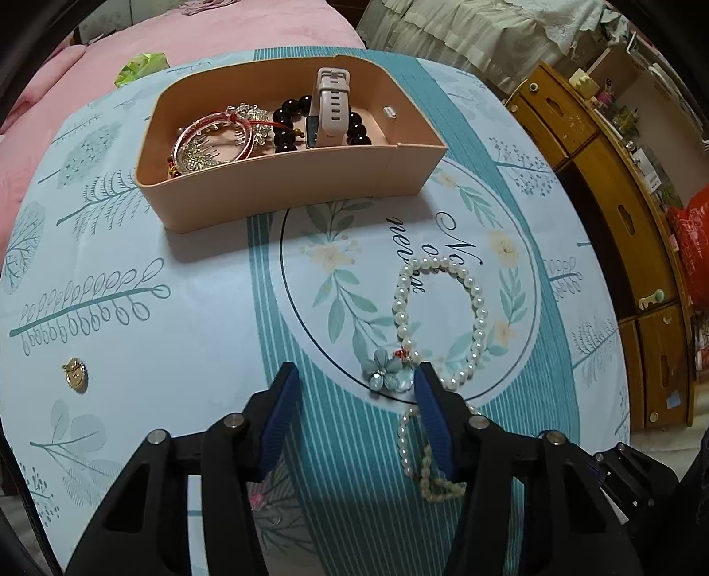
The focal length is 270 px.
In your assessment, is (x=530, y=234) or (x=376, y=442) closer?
(x=376, y=442)

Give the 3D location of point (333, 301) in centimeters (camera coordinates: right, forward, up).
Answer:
(-1.0, 14.8, 0.0)

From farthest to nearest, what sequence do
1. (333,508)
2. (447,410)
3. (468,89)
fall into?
(468,89), (333,508), (447,410)

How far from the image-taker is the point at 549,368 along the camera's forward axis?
0.553ft

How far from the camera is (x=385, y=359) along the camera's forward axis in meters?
0.14

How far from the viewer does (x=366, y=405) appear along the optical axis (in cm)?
13.5

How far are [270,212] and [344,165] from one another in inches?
2.12

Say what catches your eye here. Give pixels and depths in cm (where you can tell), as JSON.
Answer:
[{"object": "red cord bangle", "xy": [212, 132]}, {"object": "peach box", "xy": [284, 195], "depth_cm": 14.6}, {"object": "sparkly brooch", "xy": [247, 112], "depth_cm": 15.8}, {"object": "counter", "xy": [177, 310], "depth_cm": 12.7}, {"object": "blue flower charm", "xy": [383, 369], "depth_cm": 14.2}, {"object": "small gold round charm", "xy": [75, 377]}]

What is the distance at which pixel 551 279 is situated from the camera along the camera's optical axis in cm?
19.6

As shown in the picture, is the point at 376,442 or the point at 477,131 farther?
the point at 477,131

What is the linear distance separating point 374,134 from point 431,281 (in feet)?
0.44

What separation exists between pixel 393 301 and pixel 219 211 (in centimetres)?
11.3

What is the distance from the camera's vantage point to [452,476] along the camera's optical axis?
63 millimetres

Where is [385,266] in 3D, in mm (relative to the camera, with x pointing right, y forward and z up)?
(19, 161, 20)

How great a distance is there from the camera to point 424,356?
0.491ft

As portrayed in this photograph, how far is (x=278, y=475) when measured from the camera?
11.5 centimetres

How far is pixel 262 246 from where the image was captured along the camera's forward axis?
149 millimetres

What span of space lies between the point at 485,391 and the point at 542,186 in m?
0.25
